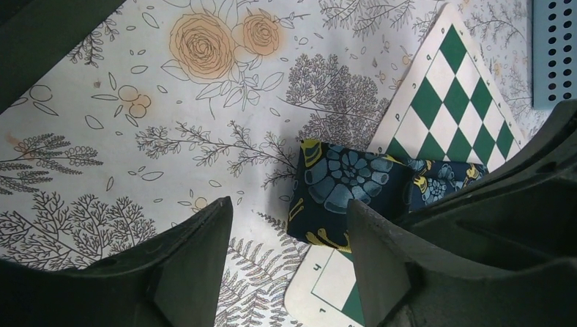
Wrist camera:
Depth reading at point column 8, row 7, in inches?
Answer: 3.3
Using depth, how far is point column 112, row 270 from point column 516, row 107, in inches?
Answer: 19.2
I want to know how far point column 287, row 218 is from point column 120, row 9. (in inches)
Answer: 6.2
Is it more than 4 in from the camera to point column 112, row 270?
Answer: No
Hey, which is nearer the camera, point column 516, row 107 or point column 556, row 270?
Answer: point column 556, row 270
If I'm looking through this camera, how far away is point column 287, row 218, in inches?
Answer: 8.7
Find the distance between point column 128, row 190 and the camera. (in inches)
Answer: 6.6
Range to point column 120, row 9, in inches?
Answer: 6.4
